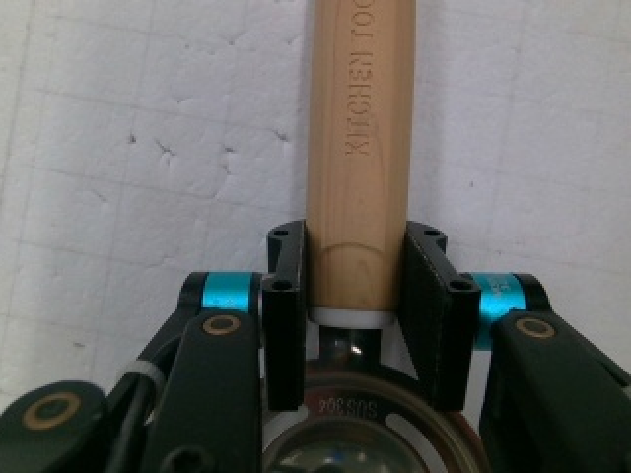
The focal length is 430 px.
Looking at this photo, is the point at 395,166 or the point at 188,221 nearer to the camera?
the point at 395,166

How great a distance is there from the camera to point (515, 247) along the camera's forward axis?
0.11m

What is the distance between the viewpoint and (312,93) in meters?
0.09

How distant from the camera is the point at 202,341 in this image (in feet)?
0.20

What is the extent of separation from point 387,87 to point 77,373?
103 millimetres

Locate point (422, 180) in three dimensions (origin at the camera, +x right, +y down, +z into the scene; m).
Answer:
(0.028, -0.015, 0.111)

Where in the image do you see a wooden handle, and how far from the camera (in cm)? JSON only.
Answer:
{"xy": [359, 127], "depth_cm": 8.2}

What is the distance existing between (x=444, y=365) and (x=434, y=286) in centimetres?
1.3

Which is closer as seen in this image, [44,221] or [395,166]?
[395,166]

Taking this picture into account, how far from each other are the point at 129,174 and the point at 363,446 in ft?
0.28

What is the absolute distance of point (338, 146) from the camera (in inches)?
3.25

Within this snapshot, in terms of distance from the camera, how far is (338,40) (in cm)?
8.3

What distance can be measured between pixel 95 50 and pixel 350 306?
9.2 cm

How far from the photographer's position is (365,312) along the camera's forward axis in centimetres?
8.1

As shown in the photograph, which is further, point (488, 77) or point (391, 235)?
point (488, 77)

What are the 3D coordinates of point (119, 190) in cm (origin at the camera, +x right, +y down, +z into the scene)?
(-5.1, -1.2, 11.0)

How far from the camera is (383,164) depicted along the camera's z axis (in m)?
0.08

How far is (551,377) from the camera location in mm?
56
